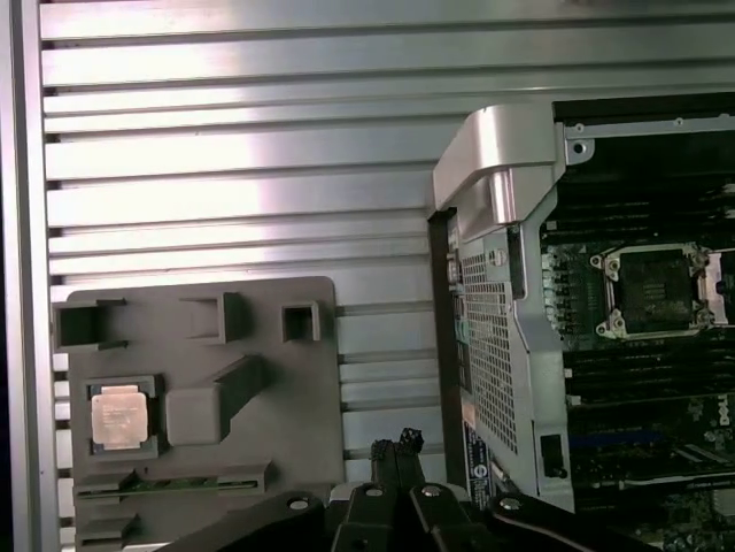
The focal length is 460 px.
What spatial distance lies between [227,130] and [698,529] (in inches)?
19.96

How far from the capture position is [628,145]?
0.761ft

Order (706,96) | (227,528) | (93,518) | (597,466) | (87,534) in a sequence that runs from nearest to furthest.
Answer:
1. (227,528)
2. (706,96)
3. (597,466)
4. (87,534)
5. (93,518)

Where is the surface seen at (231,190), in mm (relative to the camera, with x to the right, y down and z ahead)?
(-113, -77, 381)

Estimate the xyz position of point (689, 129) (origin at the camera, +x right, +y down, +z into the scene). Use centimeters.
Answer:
(15.8, -7.5, 22.0)

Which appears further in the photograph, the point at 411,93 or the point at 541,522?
the point at 411,93

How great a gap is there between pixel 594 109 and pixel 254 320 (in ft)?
0.916

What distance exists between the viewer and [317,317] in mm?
335

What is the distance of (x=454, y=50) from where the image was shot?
0.388 meters

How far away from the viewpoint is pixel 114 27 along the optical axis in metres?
0.382

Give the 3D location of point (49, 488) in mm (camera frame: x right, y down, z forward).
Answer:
(-261, 170, 371)

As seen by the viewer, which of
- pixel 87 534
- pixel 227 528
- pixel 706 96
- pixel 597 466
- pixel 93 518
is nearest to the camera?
pixel 227 528

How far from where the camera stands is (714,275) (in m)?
0.359

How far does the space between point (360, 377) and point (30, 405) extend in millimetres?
274

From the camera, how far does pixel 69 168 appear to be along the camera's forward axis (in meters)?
0.378

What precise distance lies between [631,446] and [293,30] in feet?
1.415

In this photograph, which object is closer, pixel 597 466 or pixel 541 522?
pixel 541 522

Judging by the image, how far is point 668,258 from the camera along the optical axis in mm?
367

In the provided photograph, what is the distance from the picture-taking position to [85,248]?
37.8 centimetres

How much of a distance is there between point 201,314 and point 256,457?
12.5cm

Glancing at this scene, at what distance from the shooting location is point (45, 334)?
374 millimetres

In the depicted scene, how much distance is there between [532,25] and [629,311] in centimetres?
25.5
